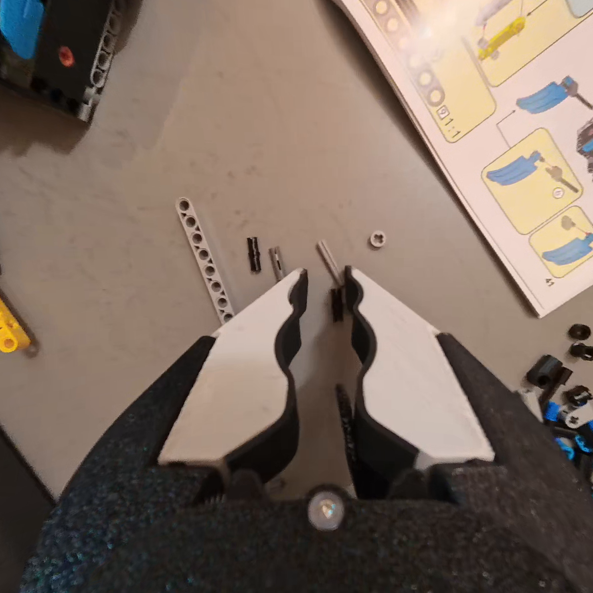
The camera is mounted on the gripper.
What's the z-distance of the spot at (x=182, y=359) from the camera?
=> around 9.0 centimeters
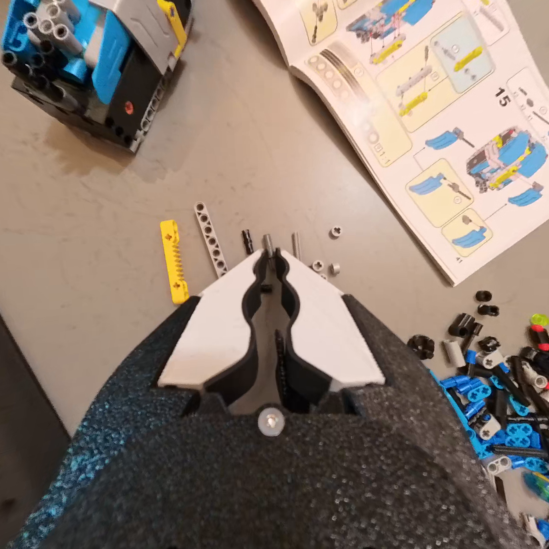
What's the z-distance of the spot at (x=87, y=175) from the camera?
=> around 15.9 centimeters
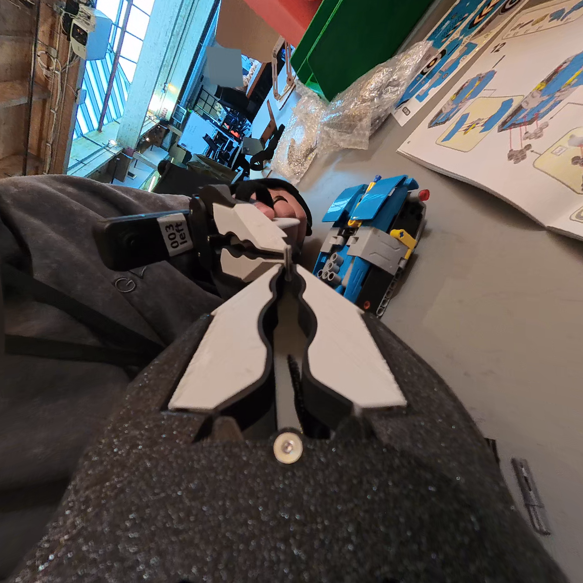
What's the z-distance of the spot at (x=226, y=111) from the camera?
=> around 497.7 centimeters
